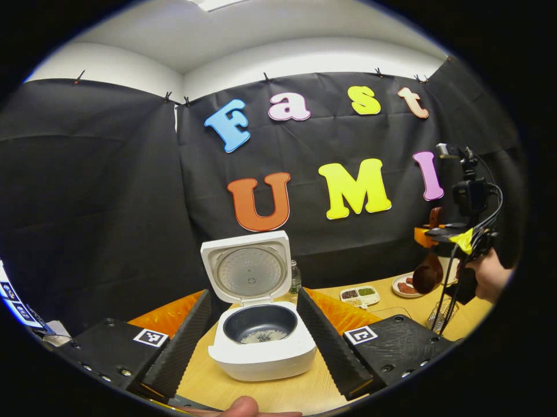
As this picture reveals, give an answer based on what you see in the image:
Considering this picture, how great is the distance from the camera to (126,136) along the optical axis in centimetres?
57.2

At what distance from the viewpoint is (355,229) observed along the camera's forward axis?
790mm

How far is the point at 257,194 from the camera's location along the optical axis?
0.876 metres

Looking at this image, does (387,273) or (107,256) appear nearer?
(107,256)

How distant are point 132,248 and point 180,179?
0.472 meters

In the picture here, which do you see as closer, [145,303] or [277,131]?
[145,303]

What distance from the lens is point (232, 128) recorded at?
2.902 feet

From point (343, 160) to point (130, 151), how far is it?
0.990 metres

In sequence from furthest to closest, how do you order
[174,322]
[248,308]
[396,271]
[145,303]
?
[396,271], [145,303], [248,308], [174,322]

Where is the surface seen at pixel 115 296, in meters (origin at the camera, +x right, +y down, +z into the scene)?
(-0.640, 0.408, 0.440)

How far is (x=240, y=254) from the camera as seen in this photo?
1.447 feet

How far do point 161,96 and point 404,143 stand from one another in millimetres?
1392

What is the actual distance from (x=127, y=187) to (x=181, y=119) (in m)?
0.588

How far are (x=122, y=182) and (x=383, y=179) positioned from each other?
1176mm

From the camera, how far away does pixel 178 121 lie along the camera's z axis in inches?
34.72

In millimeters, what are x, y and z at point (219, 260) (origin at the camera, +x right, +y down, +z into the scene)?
(-149, 150, 435)

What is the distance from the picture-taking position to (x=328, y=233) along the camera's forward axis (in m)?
0.809

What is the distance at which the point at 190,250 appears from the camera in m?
0.850

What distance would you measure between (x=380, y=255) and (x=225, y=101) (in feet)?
4.103

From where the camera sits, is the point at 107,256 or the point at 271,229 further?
the point at 271,229

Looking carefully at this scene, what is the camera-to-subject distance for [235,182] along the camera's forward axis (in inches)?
34.94

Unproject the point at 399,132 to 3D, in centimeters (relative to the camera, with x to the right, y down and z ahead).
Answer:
(64.3, -44.5, 73.4)

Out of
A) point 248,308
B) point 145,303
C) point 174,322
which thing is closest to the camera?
point 174,322
